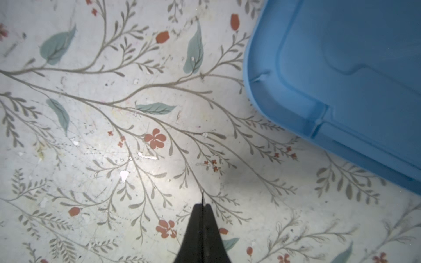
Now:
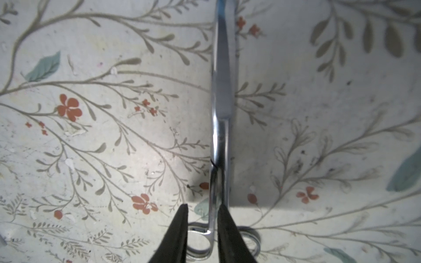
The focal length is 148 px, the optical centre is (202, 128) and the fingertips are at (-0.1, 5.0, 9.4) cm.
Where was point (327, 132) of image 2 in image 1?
[307, 223]
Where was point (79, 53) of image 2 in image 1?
[189, 114]
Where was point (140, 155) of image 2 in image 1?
[188, 192]
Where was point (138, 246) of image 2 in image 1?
out of view
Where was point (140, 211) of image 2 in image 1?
[159, 233]
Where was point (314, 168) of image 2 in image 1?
[294, 242]
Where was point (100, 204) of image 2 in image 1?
[126, 216]
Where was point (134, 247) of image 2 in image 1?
out of view
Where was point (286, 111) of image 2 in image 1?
[292, 202]
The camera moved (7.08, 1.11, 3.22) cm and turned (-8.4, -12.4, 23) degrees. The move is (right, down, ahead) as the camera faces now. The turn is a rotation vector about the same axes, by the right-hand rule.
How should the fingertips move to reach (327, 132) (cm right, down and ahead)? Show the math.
Match in image 1: (307, 223)
Lens distortion: small
Corrected for the turn = (307, 223) rotated by (8.4, 12.4, -23) degrees = (387, 152)
Shift in x = 387 - 327 = 60 px
Pixels from centre = 387 - 202 = 185 px
Depth = (focal length * move right - pixels from centre * move ahead) / shift = (148 * 7.08 - 185 * 3.22) / 60 = (1047.84 - 595.7) / 60 = 452.14 / 60 = 7.5 cm
Right of the camera = (x - centre x) * depth / focal length = (327 - 202) * 7.5 / 148 = 6.3 cm
Down from the camera = (y - centre y) * depth / focal length = (132 - 128) * 7.5 / 148 = 0.2 cm
From the fingertips = (right, down, depth) - fingertips = (6.3, 0.2, 7.5) - (-0.1, 5.0, 9.4) = (6.4, -4.8, -1.9) cm
If I closed now, would that point be between the fingertips? no
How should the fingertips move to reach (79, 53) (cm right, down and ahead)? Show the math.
Match in image 1: (189, 114)
Lens distortion: small
Corrected for the turn = (189, 114) rotated by (8.4, 12.4, -23) degrees = (211, 92)
Shift in x = 211 - 79 = 132 px
Pixels from centre = 211 - 202 = 9 px
Depth = (focal length * move right - pixels from centre * move ahead) / shift = (148 * 7.08 - 9 * 3.22) / 132 = (1047.84 - 28.98) / 132 = 1018.86 / 132 = 7.7 cm
Right of the camera ≈ -6.4 cm
Down from the camera ≈ -3.7 cm
From the fingertips = (right, down, depth) - fingertips = (-6.4, -3.7, 7.7) - (-0.1, 5.0, 9.4) = (-6.3, -8.7, -1.7) cm
If I closed now, would that point be between the fingertips? no
